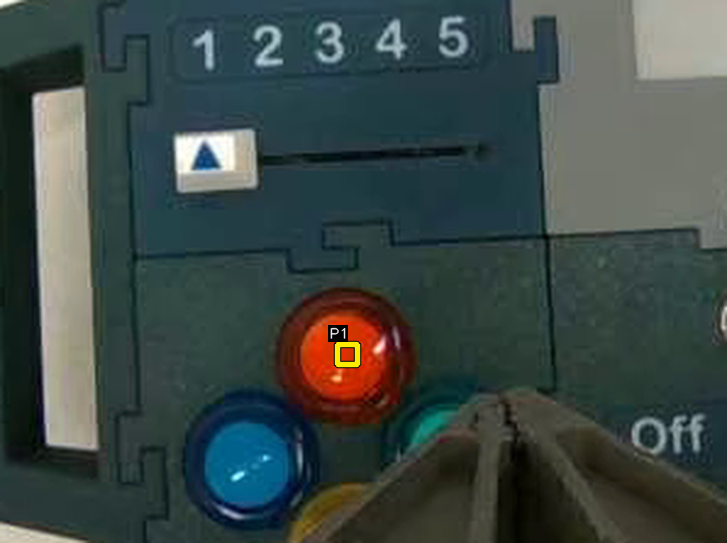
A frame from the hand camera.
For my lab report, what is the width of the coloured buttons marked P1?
32 mm.
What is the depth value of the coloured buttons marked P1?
244 mm.
